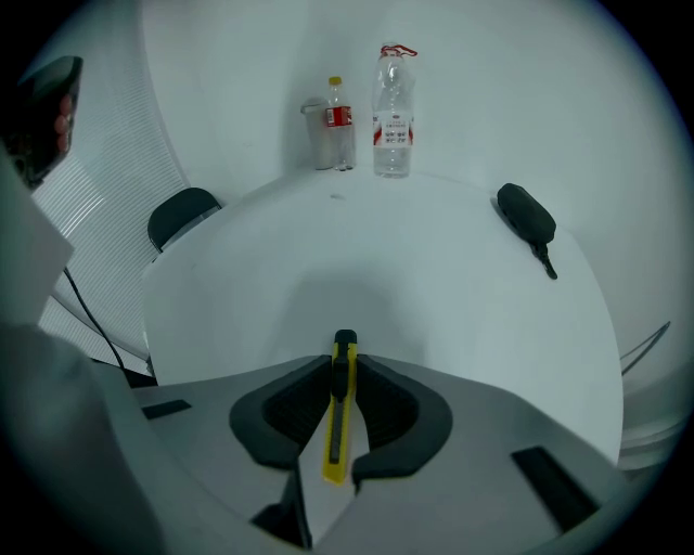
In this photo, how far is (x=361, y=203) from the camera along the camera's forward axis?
290 mm

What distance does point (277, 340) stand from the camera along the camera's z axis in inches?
5.45

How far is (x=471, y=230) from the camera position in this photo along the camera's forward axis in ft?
0.720

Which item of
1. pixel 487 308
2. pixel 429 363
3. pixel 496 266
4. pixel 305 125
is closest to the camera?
pixel 429 363

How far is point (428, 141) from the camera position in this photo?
0.314m

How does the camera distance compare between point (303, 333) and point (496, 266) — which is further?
point (496, 266)

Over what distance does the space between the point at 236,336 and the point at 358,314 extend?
0.412ft

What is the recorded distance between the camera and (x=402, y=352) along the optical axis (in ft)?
0.407

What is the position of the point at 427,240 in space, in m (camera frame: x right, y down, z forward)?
(0.111, -0.046, 0.210)

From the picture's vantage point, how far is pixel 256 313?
6.24 inches

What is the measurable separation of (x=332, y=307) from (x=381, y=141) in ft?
1.217

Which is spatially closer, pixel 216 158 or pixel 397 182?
pixel 397 182

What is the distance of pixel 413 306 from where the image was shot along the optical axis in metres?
0.150

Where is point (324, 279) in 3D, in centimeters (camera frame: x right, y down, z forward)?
(-2.5, 0.6, 18.1)

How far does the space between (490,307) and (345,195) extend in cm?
30.8

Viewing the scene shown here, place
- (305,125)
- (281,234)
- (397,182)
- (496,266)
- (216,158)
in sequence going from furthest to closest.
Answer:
(216,158) > (305,125) > (397,182) > (281,234) > (496,266)

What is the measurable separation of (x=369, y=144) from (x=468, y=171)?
0.917 ft

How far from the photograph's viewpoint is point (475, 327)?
0.417ft

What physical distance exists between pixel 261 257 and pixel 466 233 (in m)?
0.306

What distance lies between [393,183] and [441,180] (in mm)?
139

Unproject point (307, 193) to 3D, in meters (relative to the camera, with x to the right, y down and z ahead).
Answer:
(-0.091, -0.182, 0.345)

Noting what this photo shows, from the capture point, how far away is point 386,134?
28.7cm

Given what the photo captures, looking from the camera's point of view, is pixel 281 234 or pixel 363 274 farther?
pixel 281 234
